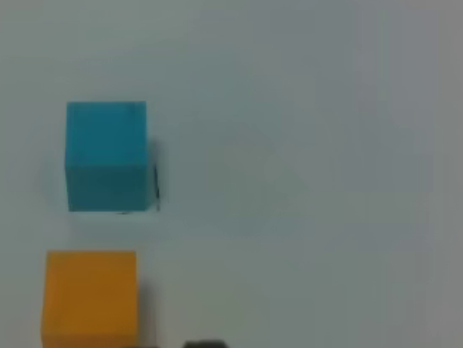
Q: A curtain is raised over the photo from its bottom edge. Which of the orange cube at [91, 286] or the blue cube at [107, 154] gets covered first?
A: the orange cube
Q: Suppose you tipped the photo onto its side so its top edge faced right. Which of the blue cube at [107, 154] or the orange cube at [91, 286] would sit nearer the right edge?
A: the blue cube
